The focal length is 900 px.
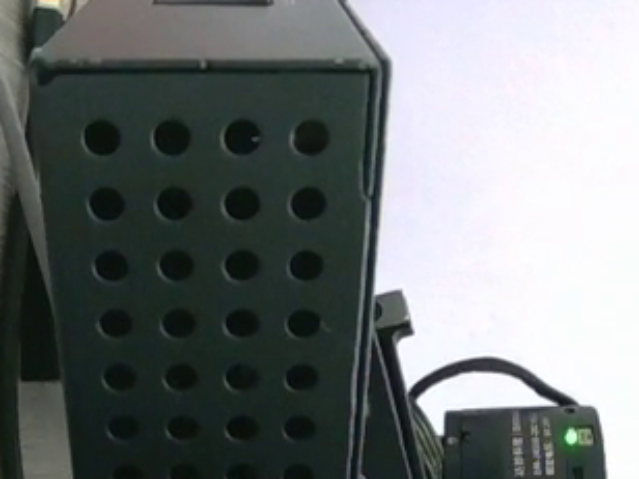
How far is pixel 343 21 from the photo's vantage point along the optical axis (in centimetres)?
8.0

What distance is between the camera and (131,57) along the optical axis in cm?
6.8

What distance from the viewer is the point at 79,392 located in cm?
7.6

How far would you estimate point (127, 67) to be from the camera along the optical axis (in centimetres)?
6.7

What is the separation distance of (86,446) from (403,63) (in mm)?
913

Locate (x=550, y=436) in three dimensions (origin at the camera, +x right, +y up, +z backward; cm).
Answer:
(7.8, -6.8, -30.9)

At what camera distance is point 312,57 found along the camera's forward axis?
69 mm

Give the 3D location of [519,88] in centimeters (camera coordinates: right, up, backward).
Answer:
(19.6, 14.8, -93.7)

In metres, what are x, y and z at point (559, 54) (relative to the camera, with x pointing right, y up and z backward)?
(0.233, 0.179, -0.935)

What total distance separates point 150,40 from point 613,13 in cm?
93.2

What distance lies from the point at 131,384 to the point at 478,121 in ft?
2.913

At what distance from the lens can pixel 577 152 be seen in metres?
0.914

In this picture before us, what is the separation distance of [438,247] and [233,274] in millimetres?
857

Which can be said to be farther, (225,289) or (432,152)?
(432,152)

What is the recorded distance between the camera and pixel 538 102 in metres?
0.931

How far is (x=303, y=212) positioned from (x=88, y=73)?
20 millimetres

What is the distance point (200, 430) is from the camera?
0.255 feet

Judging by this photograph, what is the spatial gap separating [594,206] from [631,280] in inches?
3.16

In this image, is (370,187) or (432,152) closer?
(370,187)

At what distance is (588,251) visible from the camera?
89.5cm
